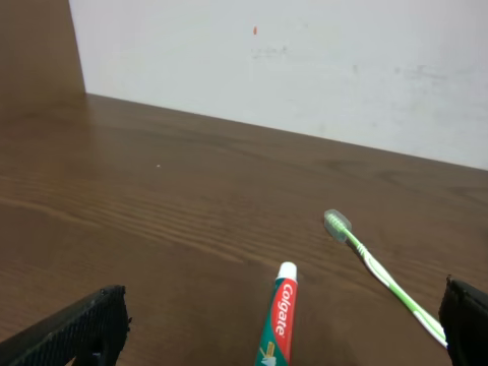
Which side should I shove the green toothbrush at pixel (338, 224) from, left or right, so it slides out of the frame across the more distant side edge?
right
Would the green toothbrush at pixel (338, 224) be in the half of this photo touching the neighbouring image if the neighbour went on the left?
no
